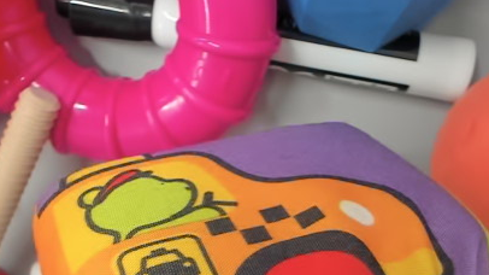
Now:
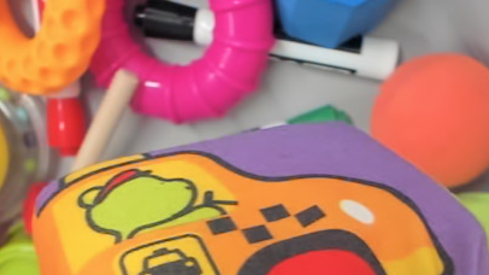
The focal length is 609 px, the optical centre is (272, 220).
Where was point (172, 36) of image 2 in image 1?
[121, 34]
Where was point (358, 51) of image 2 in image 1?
[413, 55]
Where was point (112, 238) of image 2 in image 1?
moved
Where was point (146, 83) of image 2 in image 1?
[75, 108]
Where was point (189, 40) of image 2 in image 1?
[146, 40]
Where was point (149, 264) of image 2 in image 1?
moved
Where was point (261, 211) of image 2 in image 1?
moved
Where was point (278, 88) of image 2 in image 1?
[285, 113]
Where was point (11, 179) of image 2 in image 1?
out of view
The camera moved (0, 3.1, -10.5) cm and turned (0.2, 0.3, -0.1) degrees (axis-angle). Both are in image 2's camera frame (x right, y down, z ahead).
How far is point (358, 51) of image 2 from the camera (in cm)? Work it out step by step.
Match in image 1: (413, 55)
Lens distortion: small
Without the rotation = (413, 55) rotated by (-0.2, -0.3, 0.1) degrees = (410, 58)
Shift in x = 410 - 358 = 52 px
Pixels from centre = 410 - 272 = 138 px
Depth = (focal length × move right - pixels from centre × move ahead) / shift = (609 × 0 - 138 × (-10.5)) / 52 = (0 - (-1449)) / 52 = 1449 / 52 = 27.9 cm
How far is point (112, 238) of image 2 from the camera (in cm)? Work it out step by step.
Match in image 1: it moved, so can't triangulate
Depth by eye ≈ 9.4 cm
